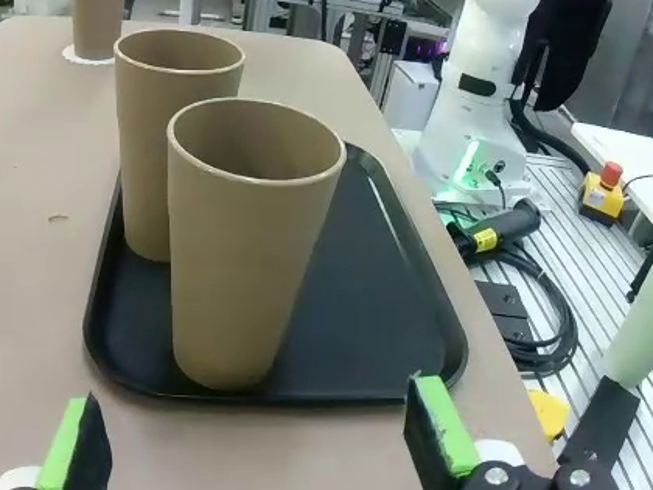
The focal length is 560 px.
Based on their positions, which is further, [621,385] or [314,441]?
[621,385]

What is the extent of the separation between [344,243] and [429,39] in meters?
2.789

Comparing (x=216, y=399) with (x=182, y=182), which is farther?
(x=216, y=399)

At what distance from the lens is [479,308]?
0.451 m

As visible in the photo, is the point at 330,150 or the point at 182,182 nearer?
the point at 182,182

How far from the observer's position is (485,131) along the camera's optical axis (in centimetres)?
86.2

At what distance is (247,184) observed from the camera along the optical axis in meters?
0.232

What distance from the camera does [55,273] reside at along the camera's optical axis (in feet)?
1.236

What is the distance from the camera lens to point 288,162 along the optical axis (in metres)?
0.308

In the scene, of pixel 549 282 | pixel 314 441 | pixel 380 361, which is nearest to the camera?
pixel 314 441

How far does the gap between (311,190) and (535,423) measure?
248 mm

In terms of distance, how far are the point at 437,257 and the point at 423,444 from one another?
1.241 ft

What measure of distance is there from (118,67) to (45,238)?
0.533ft

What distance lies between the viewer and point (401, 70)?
2259mm

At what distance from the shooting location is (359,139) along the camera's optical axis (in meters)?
0.656

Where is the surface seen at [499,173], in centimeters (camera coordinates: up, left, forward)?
(11.6, -29.2, 91.2)

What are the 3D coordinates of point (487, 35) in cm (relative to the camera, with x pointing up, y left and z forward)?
(30.6, -24.5, 77.7)

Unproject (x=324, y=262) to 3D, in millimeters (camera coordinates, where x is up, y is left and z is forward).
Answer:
(-14, 2, 455)

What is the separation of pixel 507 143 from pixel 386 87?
62.75 inches

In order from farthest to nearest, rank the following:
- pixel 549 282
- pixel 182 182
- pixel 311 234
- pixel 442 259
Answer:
pixel 549 282 > pixel 442 259 > pixel 311 234 > pixel 182 182

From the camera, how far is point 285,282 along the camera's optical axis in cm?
28.3

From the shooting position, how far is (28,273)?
1.214 feet

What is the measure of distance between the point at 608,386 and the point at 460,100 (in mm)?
483
